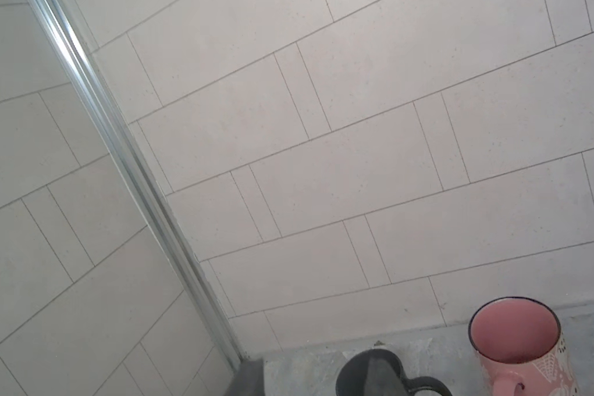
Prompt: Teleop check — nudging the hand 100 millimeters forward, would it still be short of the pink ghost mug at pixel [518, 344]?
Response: yes

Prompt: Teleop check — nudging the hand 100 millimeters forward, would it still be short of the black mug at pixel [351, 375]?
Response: yes

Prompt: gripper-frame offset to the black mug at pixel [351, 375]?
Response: It's 4.5 centimeters to the right, 35.2 centimeters down and 24.2 centimeters forward in the gripper's frame.

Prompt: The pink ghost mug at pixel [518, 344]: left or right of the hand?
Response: Easy: right.

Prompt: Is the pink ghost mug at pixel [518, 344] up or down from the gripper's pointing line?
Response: Move down.

